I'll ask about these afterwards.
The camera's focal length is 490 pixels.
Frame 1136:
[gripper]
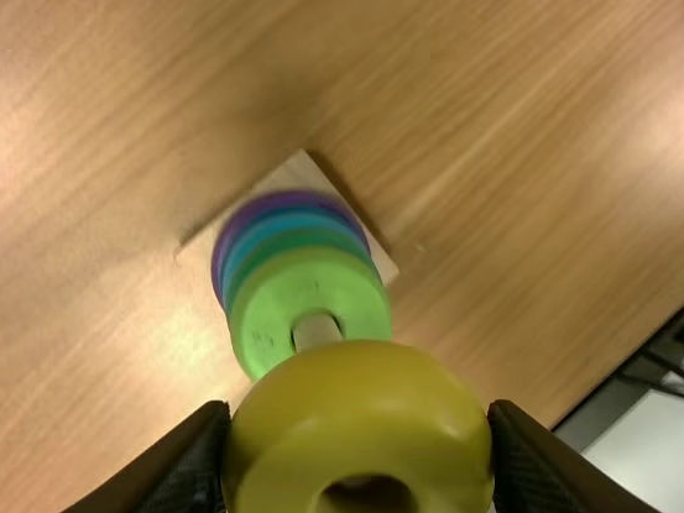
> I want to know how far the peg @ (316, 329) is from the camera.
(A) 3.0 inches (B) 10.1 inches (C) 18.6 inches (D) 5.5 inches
(D) 5.5 inches
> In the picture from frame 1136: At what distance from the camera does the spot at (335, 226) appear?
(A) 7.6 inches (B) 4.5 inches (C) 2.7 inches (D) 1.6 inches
(A) 7.6 inches
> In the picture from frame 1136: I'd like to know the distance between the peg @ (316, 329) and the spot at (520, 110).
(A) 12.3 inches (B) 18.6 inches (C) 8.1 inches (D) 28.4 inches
(C) 8.1 inches
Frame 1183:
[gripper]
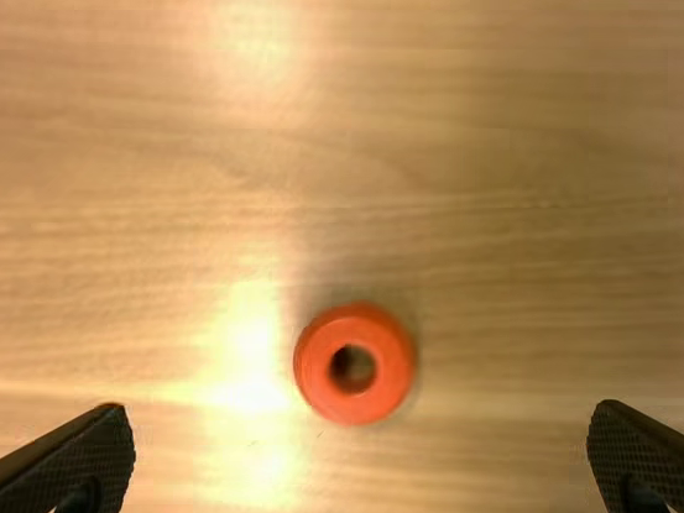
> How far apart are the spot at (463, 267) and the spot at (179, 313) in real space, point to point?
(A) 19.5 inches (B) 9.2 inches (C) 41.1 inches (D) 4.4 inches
(D) 4.4 inches
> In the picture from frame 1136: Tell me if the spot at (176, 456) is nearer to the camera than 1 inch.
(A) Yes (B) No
(B) No
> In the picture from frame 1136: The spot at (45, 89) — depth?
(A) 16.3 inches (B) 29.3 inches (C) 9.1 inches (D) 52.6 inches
(C) 9.1 inches
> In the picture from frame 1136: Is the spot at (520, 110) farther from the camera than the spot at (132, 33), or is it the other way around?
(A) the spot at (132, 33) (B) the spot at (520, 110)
(B) the spot at (520, 110)
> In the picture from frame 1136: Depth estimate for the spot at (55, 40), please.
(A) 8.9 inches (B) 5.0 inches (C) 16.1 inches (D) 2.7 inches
(A) 8.9 inches
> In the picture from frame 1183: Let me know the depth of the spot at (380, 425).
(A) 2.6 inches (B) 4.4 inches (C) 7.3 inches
(C) 7.3 inches
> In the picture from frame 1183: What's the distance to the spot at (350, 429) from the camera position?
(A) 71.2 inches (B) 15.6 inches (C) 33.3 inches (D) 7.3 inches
(D) 7.3 inches
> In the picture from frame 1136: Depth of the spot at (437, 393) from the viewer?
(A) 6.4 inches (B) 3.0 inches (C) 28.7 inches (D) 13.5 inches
(B) 3.0 inches
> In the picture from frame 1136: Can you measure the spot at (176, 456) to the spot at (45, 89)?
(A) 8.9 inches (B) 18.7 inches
(A) 8.9 inches
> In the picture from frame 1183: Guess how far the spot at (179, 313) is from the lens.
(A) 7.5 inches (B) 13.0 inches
(A) 7.5 inches
